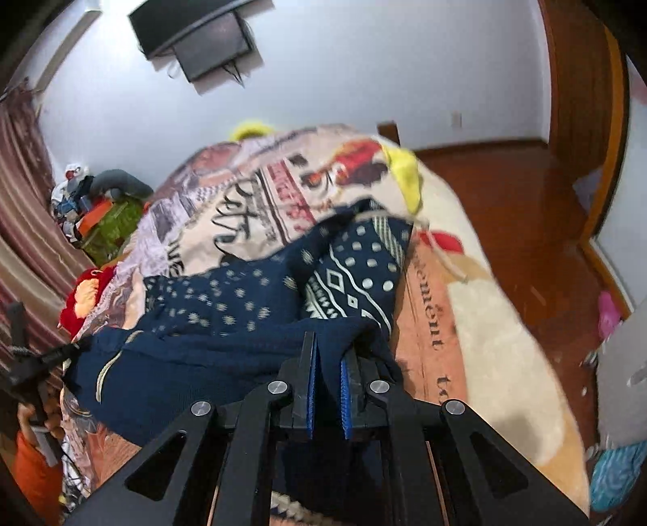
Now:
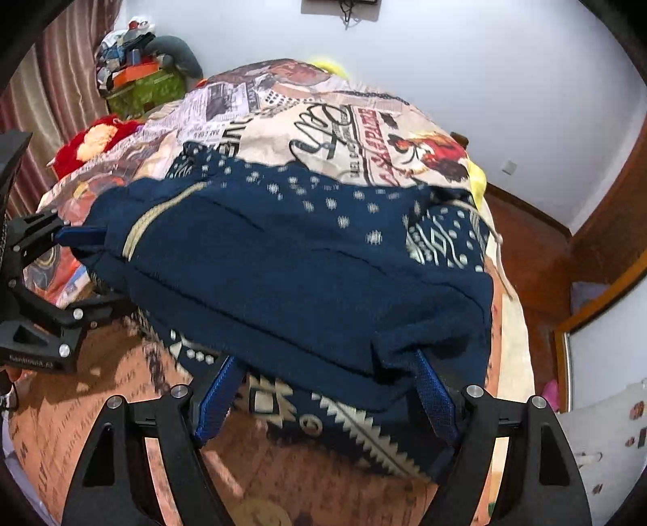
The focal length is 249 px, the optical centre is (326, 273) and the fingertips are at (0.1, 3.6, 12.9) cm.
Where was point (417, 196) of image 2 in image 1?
[304, 244]
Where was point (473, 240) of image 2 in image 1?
[378, 252]
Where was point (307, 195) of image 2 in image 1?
[222, 295]
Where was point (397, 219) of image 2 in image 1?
[282, 287]
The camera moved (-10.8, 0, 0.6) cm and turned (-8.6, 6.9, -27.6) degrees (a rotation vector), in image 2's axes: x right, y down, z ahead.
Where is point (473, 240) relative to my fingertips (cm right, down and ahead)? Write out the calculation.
In image 1: (378, 252)
Lens distortion: too large to triangulate
Estimated depth ≈ 20.1 cm
Right of the camera ≈ 13.7 cm
Down from the camera ≈ -3.1 cm
From the fingertips = (right, down, depth) − fingertips = (13.7, -3.1, 20.1) − (0.1, 3.6, 12.9) = (13.6, -6.7, 7.2) cm
Would closing now pinch that exact spot? no
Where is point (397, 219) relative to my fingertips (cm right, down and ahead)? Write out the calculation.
In image 1: (282, 287)
Lens distortion: small
Without the rotation = (282, 287) rotated by (8.6, -6.9, 27.6) degrees = (258, 221)
Disparity in x = 258 − 397 = -139 px
Pixels from centre = 258 − 326 = -68 px
Depth = (focal length × move right − pixels from centre × move ahead) ÷ disparity = (249 × (-10.8) − (-68) × 0.6) ÷ (-139) = (-2689.2 − (-40.8)) ÷ (-139) = -2648.4 ÷ (-139) = 19.1 cm
Right of the camera ≈ 5.7 cm
Down from the camera ≈ -4.4 cm
From the fingertips = (right, down, depth) − fingertips = (5.7, -4.4, 19.1) − (0.1, 3.6, 12.9) = (5.6, -8.0, 6.2) cm
Would closing now pinch that exact spot? no
